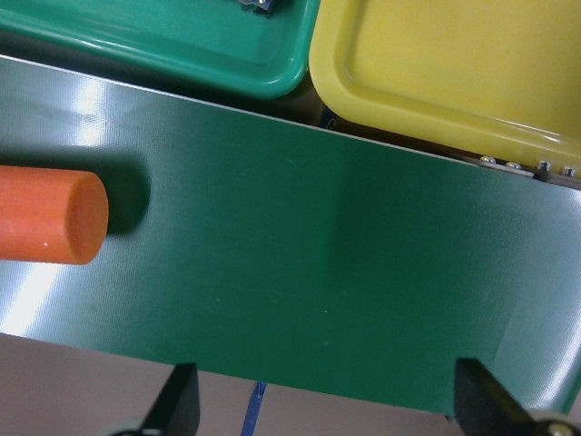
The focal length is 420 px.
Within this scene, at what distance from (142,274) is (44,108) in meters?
0.097

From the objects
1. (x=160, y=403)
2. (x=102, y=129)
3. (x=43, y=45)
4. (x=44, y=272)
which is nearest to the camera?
(x=160, y=403)

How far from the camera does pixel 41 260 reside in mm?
192

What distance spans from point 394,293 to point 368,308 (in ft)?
0.055

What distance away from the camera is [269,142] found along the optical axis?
21.1 centimetres

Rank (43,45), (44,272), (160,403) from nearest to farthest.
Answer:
(160,403) < (44,272) < (43,45)

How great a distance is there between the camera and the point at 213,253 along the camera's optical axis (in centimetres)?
22.7

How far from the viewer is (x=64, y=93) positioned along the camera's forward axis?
0.205m

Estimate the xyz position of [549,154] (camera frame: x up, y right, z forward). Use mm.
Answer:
(38, 157, 257)

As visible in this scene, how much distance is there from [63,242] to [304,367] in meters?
0.145

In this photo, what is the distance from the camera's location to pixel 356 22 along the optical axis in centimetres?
25.4

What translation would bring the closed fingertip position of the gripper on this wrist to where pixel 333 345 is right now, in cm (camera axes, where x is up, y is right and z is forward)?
(-1.5, 1.2, 8.1)

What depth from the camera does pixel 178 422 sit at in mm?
121

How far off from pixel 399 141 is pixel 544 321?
0.440 feet

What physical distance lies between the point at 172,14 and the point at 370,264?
192 mm

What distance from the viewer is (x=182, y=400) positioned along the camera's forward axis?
12.4 centimetres

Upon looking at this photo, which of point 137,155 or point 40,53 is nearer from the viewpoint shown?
point 137,155

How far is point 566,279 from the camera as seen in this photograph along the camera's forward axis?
0.233 metres

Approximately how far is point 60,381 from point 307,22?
1.037 ft

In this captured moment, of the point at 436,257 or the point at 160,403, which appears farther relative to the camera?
the point at 436,257

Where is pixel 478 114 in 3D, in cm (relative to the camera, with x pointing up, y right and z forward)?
(6.7, 12.2, 27.6)

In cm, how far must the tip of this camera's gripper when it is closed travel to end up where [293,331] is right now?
8.0

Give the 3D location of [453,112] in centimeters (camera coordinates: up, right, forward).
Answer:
(6.7, 10.3, 26.9)

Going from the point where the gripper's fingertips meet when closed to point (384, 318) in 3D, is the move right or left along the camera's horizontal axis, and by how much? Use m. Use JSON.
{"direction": "right", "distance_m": 0.040}

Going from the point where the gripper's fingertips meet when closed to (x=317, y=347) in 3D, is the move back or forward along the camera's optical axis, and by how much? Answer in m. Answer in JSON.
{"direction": "forward", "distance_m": 0.082}

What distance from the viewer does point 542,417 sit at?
0.838ft
